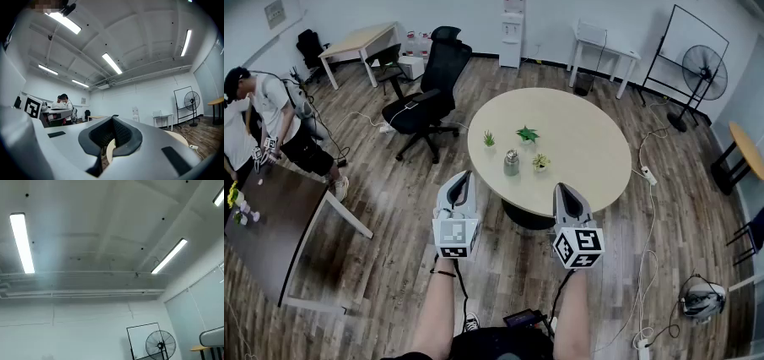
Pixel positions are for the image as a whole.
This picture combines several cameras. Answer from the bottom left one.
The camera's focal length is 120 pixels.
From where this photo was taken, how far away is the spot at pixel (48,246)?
8.9 feet
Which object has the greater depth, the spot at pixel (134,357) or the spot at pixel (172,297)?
The spot at pixel (172,297)
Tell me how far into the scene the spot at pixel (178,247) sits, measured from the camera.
9.2 feet
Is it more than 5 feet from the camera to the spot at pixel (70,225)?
Yes
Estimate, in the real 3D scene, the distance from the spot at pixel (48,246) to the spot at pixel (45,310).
5.4 feet
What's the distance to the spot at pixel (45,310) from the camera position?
8.9 feet
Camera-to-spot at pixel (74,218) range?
8.2 feet
